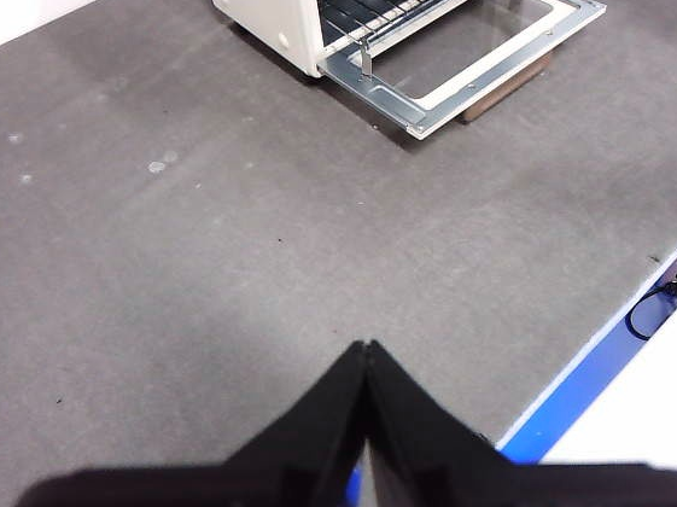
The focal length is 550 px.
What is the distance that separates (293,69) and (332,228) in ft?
0.801

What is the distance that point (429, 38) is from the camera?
0.661 m

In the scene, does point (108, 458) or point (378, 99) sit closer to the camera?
point (108, 458)

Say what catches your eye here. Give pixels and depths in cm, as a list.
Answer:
- dark grey speckled table (212,261): 50.4 cm

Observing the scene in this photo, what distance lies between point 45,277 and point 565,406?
45.6 cm

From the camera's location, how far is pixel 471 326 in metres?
0.438

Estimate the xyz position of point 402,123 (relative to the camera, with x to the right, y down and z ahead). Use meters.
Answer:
(0.061, -0.125, 0.523)

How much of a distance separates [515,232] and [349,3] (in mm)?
398

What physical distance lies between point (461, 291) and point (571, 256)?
10.2cm

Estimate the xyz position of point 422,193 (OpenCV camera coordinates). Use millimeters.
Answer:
(81, -58, 523)

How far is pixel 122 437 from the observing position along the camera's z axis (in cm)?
42.0

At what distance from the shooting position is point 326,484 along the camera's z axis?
0.259 feet

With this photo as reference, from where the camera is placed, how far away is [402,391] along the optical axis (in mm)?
101

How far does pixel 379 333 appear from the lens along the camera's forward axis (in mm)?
444

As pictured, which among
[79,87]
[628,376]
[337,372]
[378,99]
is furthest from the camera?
[79,87]

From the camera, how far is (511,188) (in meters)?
0.515

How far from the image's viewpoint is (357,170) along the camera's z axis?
0.549 m

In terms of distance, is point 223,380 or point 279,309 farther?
point 279,309
